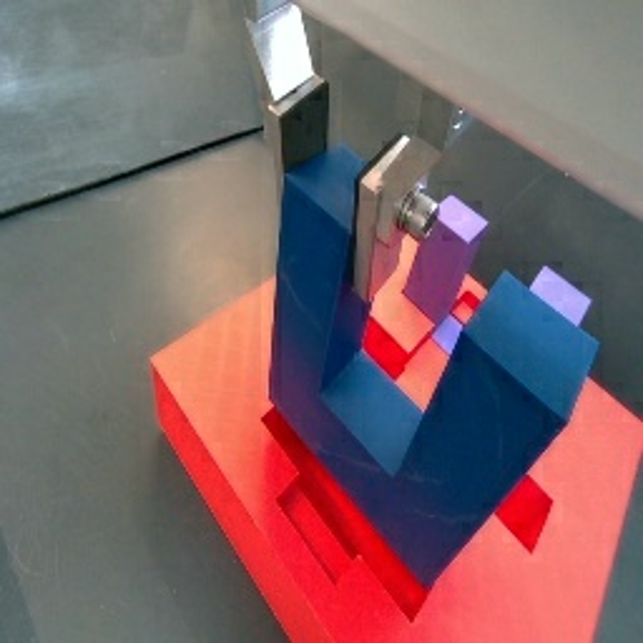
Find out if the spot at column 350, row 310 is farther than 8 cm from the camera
yes

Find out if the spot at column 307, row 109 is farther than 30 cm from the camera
no

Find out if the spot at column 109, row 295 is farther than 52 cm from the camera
no

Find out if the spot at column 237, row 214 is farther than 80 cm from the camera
no

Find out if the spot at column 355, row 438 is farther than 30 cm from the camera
no

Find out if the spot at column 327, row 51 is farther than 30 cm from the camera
yes

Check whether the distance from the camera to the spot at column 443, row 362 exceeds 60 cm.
no

